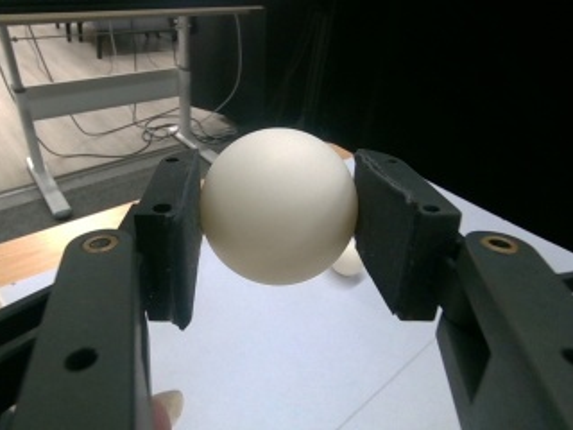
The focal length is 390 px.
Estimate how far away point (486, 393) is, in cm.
6.4
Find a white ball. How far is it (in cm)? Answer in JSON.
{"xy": [348, 271], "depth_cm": 43.1}
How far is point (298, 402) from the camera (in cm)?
31.8
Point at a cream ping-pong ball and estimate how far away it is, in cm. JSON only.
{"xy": [276, 196], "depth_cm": 10.4}
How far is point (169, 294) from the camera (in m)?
0.087
